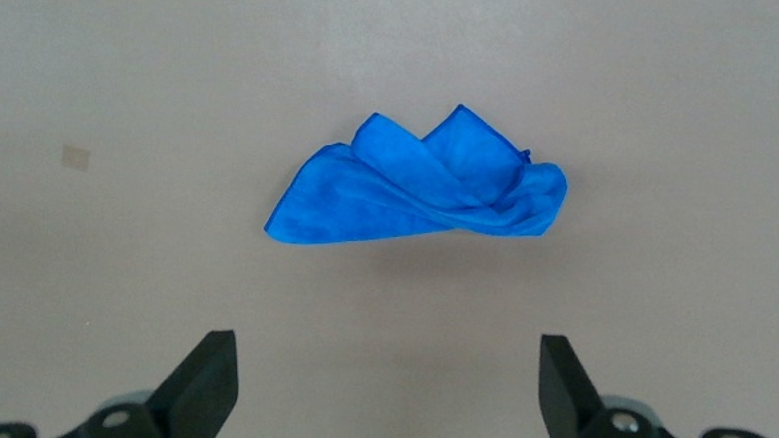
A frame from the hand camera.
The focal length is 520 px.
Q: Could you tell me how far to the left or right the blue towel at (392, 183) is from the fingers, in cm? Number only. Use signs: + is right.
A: -2.2
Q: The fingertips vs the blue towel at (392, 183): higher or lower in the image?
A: lower
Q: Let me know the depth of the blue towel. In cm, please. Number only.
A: 54.4
